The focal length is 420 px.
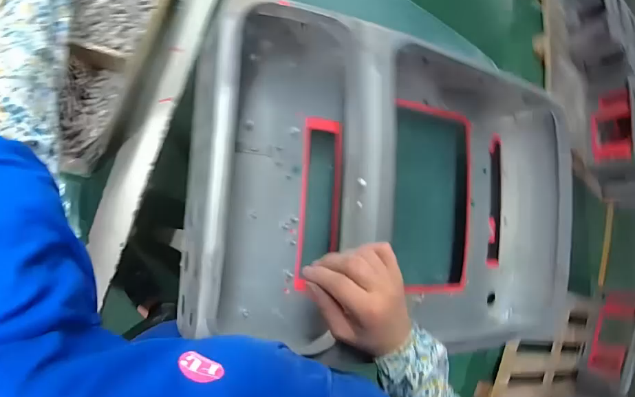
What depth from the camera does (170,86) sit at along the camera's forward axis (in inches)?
20.85

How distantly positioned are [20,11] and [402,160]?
60.1 cm

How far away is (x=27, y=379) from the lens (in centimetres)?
14.5

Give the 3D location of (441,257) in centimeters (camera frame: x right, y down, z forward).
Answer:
(23.2, 10.5, 75.4)

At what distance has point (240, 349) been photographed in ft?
1.00

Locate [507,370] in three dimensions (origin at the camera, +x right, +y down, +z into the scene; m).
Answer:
(0.956, 0.794, 1.771)

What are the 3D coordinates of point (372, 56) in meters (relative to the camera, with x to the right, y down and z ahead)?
(0.068, -0.157, 0.458)

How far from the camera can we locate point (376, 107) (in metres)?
0.45

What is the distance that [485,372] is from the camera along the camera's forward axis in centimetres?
186.8

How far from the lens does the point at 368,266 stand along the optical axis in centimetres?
36.2

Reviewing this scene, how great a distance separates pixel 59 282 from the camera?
216 millimetres

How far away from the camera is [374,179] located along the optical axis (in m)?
0.45

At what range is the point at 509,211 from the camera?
72.4cm
